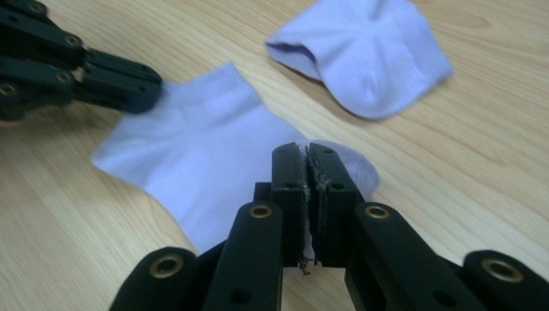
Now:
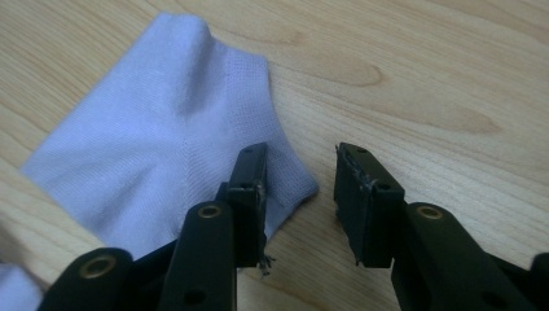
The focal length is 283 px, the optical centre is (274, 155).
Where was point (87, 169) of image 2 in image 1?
[320, 35]
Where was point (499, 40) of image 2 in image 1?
out of view
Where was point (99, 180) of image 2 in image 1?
[328, 40]
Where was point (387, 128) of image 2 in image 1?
[493, 51]
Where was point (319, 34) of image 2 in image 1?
out of view
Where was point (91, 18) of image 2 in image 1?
out of view
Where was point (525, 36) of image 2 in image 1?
out of view
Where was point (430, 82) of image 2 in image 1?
[524, 29]
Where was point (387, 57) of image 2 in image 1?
[492, 14]
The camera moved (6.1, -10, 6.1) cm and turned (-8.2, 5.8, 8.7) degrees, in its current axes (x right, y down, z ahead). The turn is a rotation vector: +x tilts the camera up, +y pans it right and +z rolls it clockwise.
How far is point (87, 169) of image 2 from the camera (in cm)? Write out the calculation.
Match in image 1: (320, 35)
Lens distortion: small
Corrected for the turn = (320, 35) rotated by (8.2, -5.8, -8.7) degrees = (270, -19)
Shift in y = -19 - 169 = -188 px
Pixels from centre = -19 - 155 = -174 px
Depth = (focal length × move down - pixels from centre × move ahead) / shift = (283 × (-10) - (-174) × 6.1) / (-188) = (-2830 - (-1061.4)) / (-188) = -1768.6 / (-188) = 9.4 cm
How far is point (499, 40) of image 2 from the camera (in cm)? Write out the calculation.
Match in image 1: out of view, so can't triangulate
Estimated depth ≈ 12.9 cm
